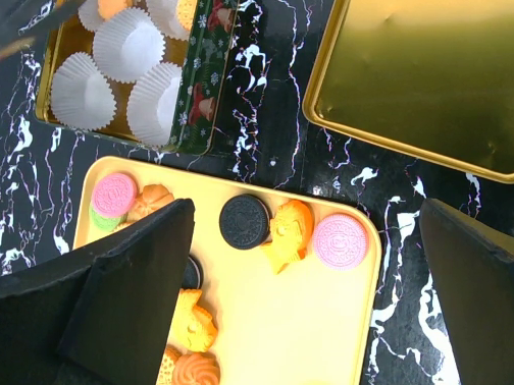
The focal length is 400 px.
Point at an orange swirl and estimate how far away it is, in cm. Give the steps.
Position in the image: (196, 376)
Edge pixels: (172, 375), (219, 375)
Apparent size = 219 - 172 = 47 px
Physical size ≈ 4.0 cm
Depth = focal length * physical size / apparent size = 400 * 4.0 / 47 = 34.0 cm
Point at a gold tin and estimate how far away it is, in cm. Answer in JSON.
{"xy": [459, 15], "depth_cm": 29.7}
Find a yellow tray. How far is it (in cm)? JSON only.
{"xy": [293, 326], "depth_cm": 32.7}
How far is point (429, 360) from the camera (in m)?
0.292
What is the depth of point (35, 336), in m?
0.064
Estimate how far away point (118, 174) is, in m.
0.392
